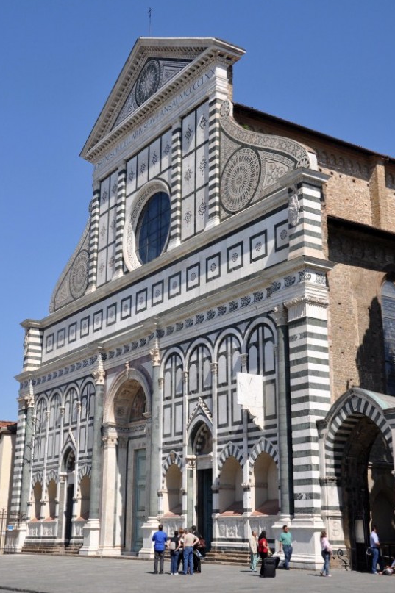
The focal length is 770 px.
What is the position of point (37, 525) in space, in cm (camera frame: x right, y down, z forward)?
(-649, 933, 3133)

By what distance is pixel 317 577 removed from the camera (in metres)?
16.0

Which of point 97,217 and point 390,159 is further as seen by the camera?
point 97,217

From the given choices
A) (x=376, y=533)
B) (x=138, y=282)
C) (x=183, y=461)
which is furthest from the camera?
(x=138, y=282)

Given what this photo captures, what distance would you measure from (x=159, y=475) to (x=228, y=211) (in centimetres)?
866

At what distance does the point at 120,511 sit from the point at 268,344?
33.6 ft

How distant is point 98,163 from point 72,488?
45.0 feet

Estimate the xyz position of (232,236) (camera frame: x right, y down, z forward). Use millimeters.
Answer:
(1050, -1832, 23290)

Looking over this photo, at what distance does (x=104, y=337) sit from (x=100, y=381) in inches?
66.3

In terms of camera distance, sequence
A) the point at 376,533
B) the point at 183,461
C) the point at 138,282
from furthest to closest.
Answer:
the point at 138,282 → the point at 183,461 → the point at 376,533

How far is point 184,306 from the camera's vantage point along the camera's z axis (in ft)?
79.9

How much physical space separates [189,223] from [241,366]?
20.7 ft

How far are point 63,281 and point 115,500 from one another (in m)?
10.8

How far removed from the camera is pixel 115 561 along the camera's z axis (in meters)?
23.8

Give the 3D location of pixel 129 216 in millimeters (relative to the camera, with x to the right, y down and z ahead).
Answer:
(-2688, -3151, 30110)

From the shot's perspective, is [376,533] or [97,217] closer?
[376,533]

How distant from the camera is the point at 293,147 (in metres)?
21.8

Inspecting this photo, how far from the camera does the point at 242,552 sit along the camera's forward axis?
67.5 feet

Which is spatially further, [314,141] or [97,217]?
[97,217]

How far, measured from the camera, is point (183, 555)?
18230mm

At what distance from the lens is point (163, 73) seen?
29.1 m

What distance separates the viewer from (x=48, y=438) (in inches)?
1270

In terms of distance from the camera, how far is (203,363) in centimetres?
2350
